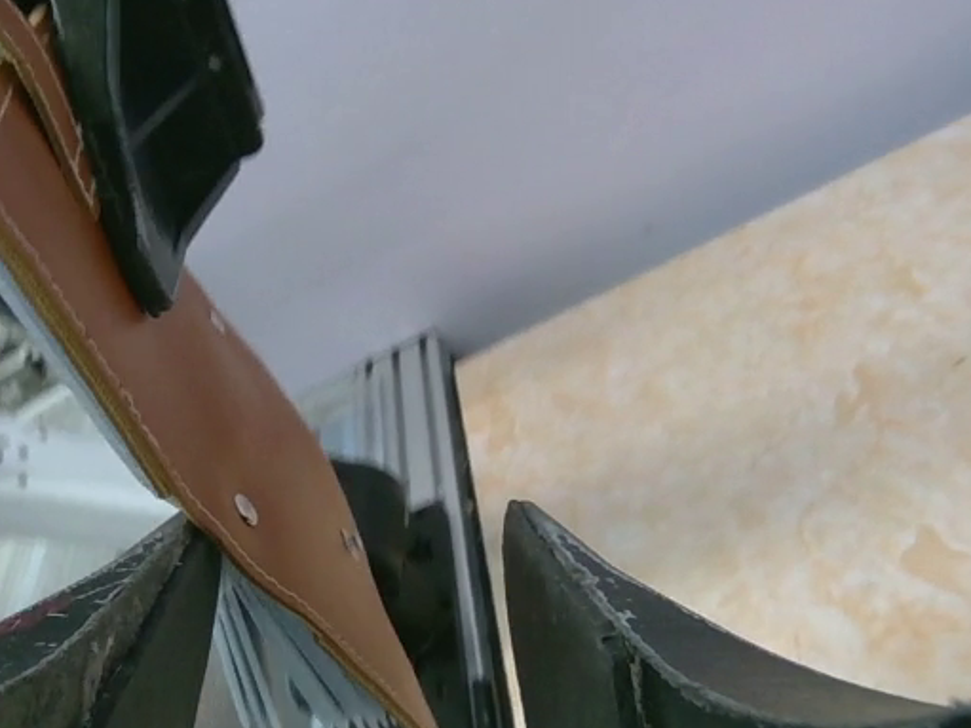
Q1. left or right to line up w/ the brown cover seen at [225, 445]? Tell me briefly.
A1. With the gripper as reference, the brown cover seen at [225, 445] sits to the left.

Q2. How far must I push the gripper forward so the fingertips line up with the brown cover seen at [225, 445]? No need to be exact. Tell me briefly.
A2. The approach depth from the fingertips to the brown cover seen at [225, 445] is about 0.02m.

